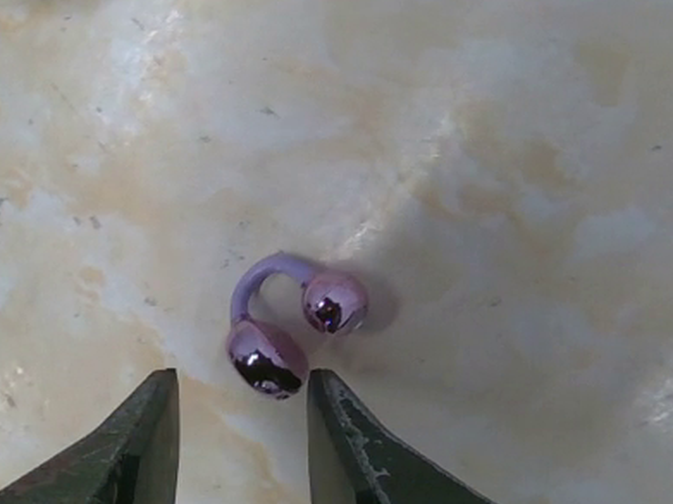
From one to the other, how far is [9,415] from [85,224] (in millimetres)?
58

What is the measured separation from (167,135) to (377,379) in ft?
0.223

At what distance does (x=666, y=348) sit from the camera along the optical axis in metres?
0.137

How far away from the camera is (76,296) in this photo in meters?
0.172

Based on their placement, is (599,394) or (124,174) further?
(124,174)

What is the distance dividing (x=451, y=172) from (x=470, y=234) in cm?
1.2

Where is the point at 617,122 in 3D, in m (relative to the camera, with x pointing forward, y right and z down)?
(0.133, 0.048, -0.022)

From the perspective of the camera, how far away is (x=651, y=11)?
0.129 metres

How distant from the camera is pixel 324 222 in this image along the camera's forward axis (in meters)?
0.151

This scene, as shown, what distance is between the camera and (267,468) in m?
0.165

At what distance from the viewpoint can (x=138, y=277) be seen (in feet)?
0.545

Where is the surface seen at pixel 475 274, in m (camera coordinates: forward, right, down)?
(0.144, 0.026, 0.004)

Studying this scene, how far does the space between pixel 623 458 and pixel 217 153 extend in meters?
0.099

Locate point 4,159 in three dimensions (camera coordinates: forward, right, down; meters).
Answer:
(0.171, -0.079, -0.022)

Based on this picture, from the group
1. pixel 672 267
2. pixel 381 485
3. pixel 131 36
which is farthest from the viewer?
pixel 131 36

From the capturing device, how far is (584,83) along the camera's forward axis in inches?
5.27

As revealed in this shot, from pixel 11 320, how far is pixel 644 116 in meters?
0.147

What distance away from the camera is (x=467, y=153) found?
0.141 metres

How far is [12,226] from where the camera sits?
17.4 centimetres

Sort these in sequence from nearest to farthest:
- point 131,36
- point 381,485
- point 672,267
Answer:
point 381,485
point 672,267
point 131,36

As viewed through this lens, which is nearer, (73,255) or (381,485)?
(381,485)

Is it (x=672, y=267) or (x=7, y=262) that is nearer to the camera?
(x=672, y=267)

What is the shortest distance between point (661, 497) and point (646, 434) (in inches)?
0.49
